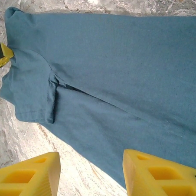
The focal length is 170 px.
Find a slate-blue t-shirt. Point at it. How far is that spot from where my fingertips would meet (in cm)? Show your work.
Where the fingertips would meet: pixel (91, 158), depth ≈ 9.3 cm
Slate-blue t-shirt: pixel (132, 68), depth ≈ 22.1 cm
Ahead = object depth − fingertip depth = 22.1 − 9.3 = 12.8 cm
Right of the fingertips ≈ 5.5 cm
Down from the fingertips ≈ -6.9 cm
Total distance = √(ahead² + right² + down²) = √(12.8² + 5.5² + (-6.9)²) = 15.5 cm
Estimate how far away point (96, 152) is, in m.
0.258
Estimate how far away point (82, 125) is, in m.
0.279
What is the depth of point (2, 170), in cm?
7.0
